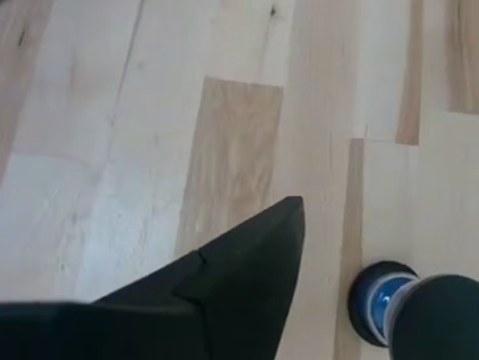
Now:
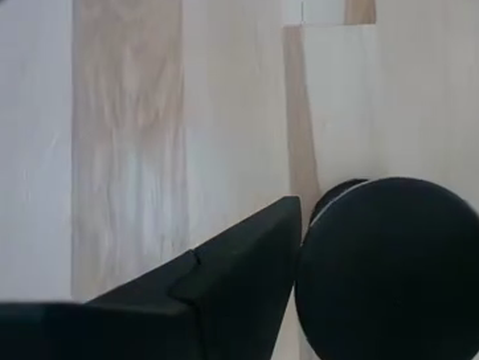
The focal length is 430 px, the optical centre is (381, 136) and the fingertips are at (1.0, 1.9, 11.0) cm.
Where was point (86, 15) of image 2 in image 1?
[210, 107]
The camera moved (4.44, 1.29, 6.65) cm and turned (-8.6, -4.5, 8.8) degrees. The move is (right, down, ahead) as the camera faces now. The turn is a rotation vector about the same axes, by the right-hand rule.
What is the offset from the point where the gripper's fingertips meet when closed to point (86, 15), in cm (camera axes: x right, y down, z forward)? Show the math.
In image 1: (210, 107)
Lens distortion: small
Corrected for the turn = (210, 107) rotated by (8.6, 4.5, -8.8) degrees = (238, 67)
Shift in x = 238 - 86 = 152 px
Pixels from centre = 238 - 381 = -143 px
Depth = (focal length * move right - pixels from centre * move ahead) / shift = (430 * 4.44 - (-143) * 6.65) / 152 = (1909.2 - (-950.95)) / 152 = 2860.15 / 152 = 18.8 cm
Right of the camera ~ -13.1 cm
Down from the camera ~ -5.4 cm
From the fingertips = (right, down, depth) - fingertips = (-13.1, -5.4, 18.8) - (1.0, 1.9, 11.0) = (-14.1, -7.3, 7.8) cm
Is that point where the fingertips would close? no
